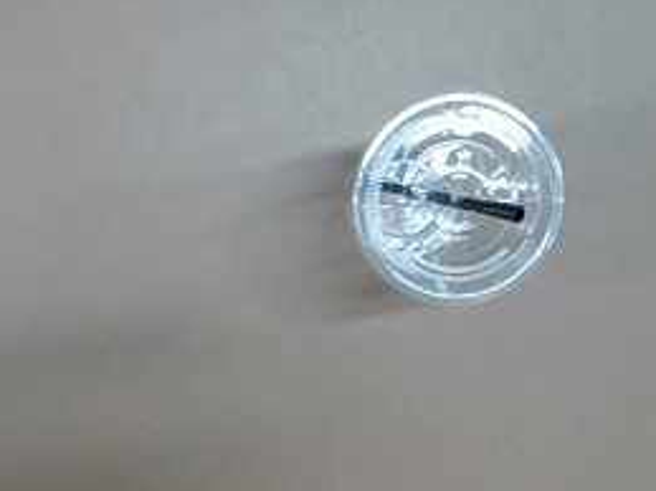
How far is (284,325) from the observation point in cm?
61.0

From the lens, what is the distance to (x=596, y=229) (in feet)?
2.05

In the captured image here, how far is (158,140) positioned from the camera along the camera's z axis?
0.59 metres

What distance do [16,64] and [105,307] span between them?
0.15 metres

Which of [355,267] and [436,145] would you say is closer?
[436,145]

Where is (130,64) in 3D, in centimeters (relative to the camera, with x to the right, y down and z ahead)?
(-11.9, -10.7, 59.0)

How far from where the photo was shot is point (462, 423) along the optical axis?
24.62 inches

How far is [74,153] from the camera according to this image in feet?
1.94

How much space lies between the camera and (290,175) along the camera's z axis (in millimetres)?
604

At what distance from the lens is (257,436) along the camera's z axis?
0.61m

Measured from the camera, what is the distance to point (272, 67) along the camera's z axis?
59.9cm

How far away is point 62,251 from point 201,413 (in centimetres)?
13.3

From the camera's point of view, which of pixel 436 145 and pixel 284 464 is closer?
pixel 436 145

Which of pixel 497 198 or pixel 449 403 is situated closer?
pixel 497 198

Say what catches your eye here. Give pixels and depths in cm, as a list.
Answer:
- black straw (459, 201): 47.3 cm

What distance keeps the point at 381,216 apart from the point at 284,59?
0.16 m

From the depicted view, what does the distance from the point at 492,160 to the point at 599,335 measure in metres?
0.20

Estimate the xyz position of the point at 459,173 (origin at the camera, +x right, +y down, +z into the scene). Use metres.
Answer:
(0.060, -0.033, 0.477)
